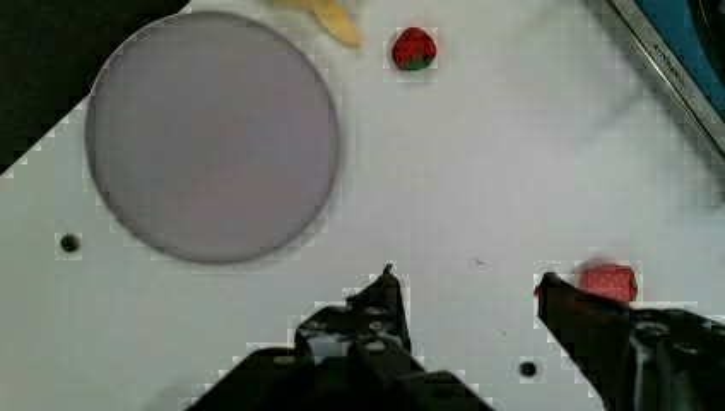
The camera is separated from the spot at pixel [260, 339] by 53.4cm.
